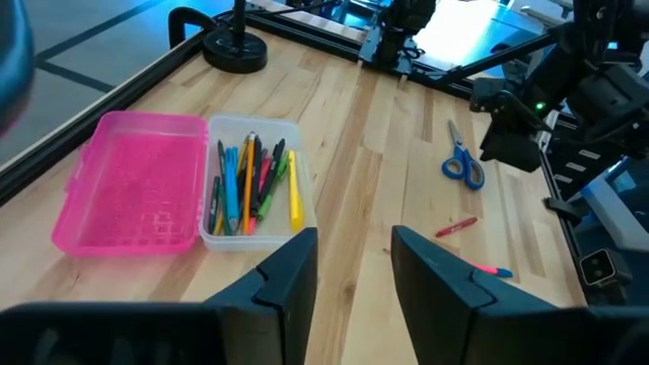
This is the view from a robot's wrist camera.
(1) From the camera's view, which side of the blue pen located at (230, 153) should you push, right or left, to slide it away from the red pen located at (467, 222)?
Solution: Right.
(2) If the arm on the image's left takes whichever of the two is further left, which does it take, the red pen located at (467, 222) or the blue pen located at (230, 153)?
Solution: The blue pen.
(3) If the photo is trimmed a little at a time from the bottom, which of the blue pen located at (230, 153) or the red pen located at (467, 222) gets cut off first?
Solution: The red pen.
